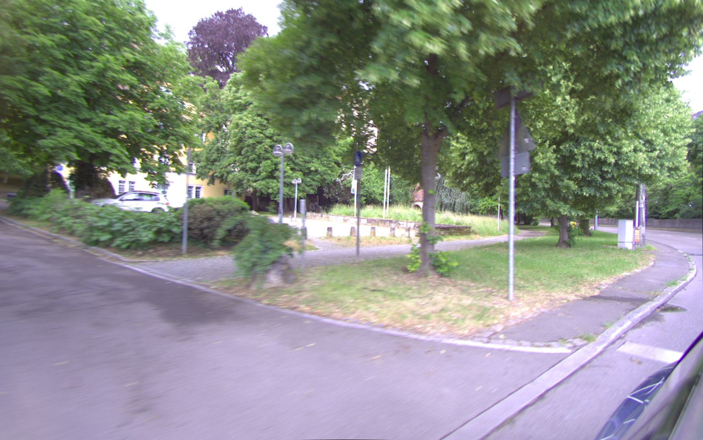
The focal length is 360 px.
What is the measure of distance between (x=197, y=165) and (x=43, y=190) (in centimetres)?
2161

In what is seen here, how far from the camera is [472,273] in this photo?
771 cm

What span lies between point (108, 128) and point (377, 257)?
702 inches

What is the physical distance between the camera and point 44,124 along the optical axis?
17.0 meters

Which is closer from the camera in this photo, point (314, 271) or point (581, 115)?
point (581, 115)

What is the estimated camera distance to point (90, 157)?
2347 centimetres

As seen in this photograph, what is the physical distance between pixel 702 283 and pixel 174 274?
11.8 m

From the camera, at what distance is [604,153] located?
454 inches

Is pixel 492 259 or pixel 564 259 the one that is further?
pixel 564 259

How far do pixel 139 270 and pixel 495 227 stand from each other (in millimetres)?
26384

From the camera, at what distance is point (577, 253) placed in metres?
12.4

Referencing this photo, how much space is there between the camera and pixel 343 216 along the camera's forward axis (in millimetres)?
34337

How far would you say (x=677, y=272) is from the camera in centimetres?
923

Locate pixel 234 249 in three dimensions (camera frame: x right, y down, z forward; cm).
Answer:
(-203, 58, 653)

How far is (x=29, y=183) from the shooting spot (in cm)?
2127

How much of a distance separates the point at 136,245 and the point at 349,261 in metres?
5.80

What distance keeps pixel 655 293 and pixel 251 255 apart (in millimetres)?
7421

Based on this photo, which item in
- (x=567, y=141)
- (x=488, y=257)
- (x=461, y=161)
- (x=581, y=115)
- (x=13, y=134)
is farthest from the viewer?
(x=13, y=134)

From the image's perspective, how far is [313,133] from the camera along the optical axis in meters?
6.42

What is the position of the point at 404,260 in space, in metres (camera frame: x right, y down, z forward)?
(1.49, 1.13, 9.47)

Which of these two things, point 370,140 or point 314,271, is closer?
point 314,271

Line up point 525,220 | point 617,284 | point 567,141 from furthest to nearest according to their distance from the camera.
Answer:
point 525,220
point 567,141
point 617,284

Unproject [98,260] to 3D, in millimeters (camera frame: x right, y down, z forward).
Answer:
(-5836, 1006, 8542)
